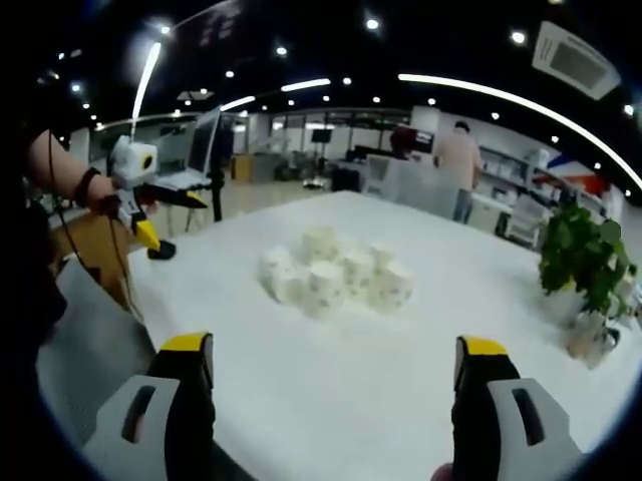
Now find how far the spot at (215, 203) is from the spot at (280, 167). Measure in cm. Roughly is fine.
449 cm
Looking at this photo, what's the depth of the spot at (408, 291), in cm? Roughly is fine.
34 cm
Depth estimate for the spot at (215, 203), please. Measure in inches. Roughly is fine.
30 in
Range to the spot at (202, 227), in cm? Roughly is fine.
61 cm
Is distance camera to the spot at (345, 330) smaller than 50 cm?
yes
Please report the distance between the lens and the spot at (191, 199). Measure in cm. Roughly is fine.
32 cm
